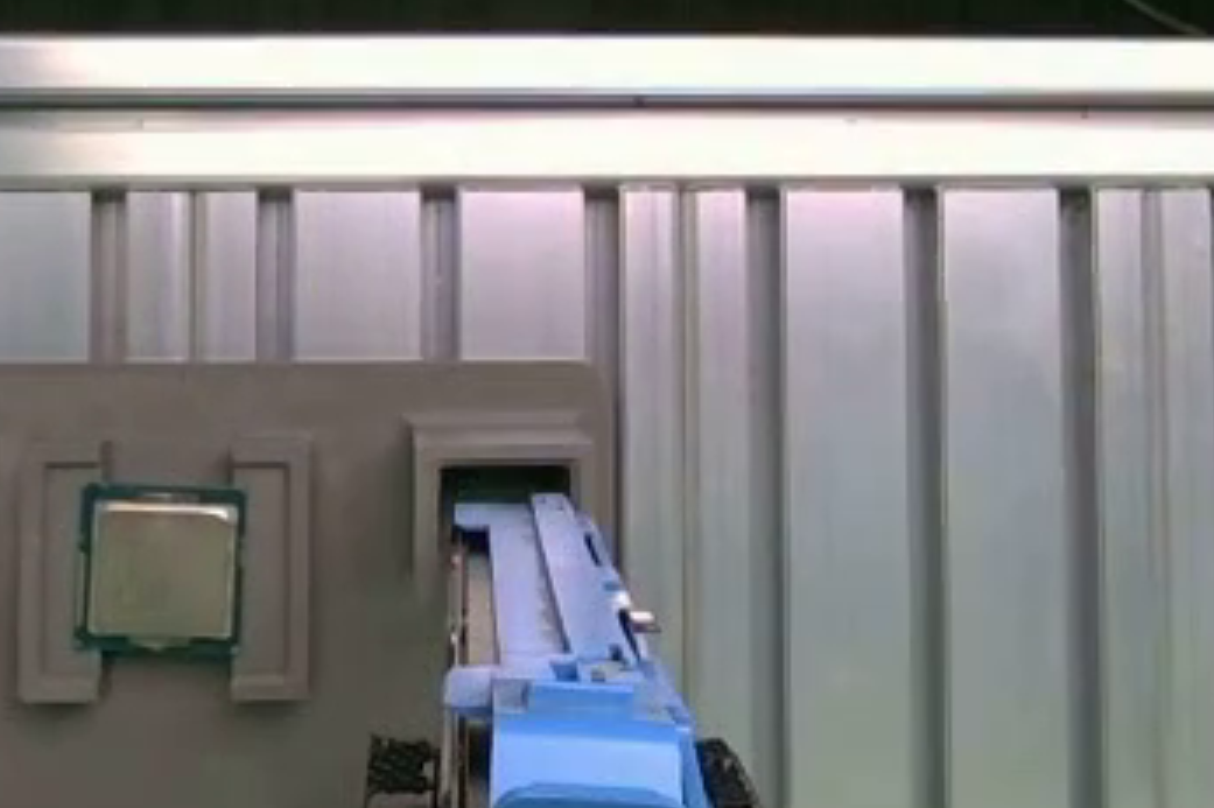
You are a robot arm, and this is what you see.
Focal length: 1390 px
Q: Need depth of the small square chip at (166, 547) from the camera. In cm, please.
A: approx. 31.0cm
Q: How broad is the small square chip at (166, 547) in cm?
A: approx. 3.5cm
